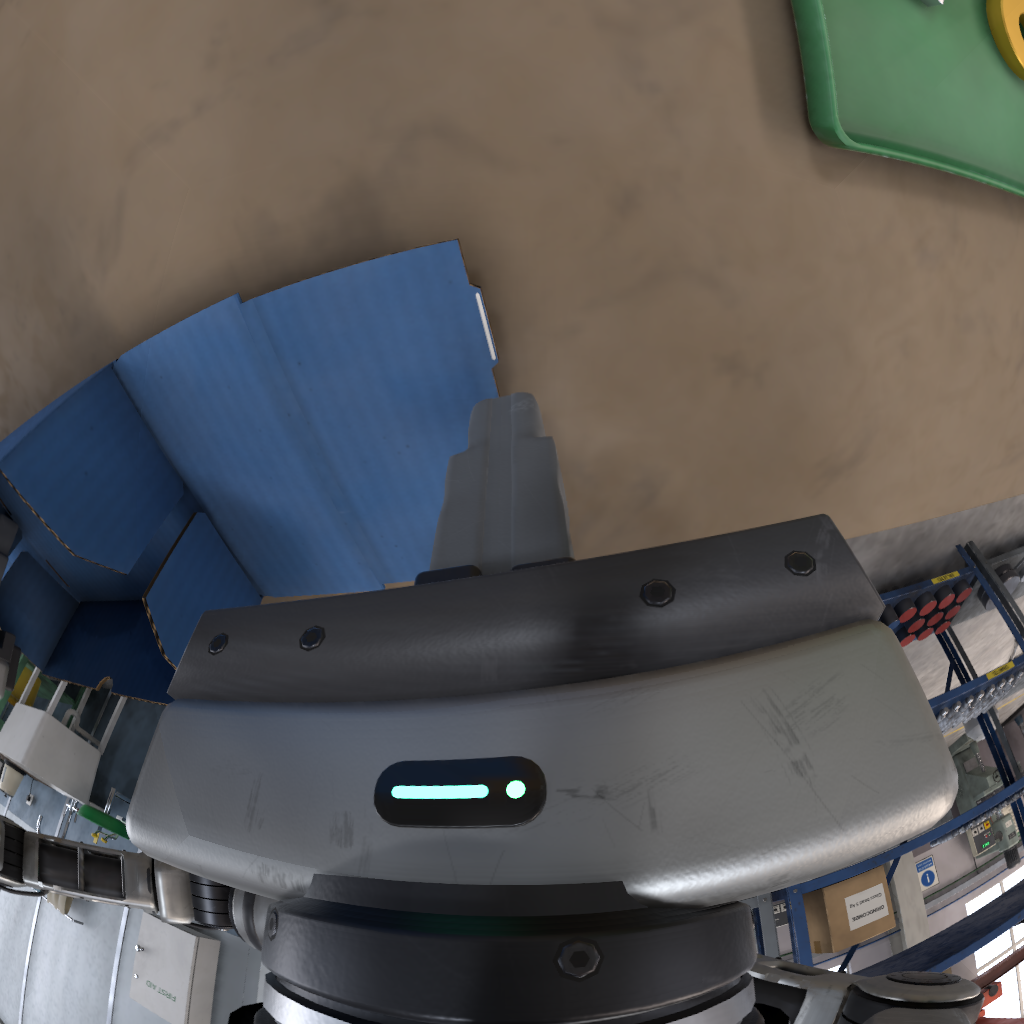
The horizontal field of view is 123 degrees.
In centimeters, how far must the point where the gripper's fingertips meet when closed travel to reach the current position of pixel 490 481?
4.6

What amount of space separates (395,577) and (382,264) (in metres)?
0.15

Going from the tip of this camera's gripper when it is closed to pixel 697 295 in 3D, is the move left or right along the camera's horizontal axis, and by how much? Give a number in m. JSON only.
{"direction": "right", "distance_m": 0.071}

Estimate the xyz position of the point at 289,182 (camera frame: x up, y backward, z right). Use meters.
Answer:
(0.117, -0.129, -0.079)

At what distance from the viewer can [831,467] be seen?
8.14 inches

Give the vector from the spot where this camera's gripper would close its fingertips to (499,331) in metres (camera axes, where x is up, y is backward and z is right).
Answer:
(0.039, -0.020, -0.004)

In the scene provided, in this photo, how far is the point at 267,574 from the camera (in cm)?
23.5

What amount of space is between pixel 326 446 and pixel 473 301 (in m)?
0.08

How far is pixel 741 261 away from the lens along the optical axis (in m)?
0.15

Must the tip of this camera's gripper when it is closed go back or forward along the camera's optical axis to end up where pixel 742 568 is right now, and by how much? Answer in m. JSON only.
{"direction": "back", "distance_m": 0.091}

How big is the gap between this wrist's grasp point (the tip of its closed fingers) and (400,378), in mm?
43

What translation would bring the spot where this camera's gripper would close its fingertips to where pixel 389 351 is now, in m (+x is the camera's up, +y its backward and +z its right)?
(0.026, -0.003, -0.041)

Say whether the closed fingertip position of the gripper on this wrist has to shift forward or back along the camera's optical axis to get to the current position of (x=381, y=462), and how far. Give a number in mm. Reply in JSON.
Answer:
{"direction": "forward", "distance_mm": 34}

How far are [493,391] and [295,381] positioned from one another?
0.07 meters

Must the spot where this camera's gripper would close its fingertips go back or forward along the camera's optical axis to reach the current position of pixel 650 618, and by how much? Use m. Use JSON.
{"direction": "back", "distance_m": 0.093}

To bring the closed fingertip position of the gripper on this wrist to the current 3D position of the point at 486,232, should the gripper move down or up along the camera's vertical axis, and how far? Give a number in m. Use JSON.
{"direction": "up", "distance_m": 0.068}

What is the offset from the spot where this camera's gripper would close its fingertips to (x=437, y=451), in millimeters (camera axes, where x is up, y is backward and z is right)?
(-5, -29, -27)

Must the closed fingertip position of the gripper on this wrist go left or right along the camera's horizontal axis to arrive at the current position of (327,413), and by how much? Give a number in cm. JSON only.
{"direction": "left", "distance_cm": 6.9}

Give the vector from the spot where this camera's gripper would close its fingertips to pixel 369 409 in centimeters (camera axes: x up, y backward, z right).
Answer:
(0.9, -1.8, -5.2)

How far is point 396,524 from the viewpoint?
0.673 ft
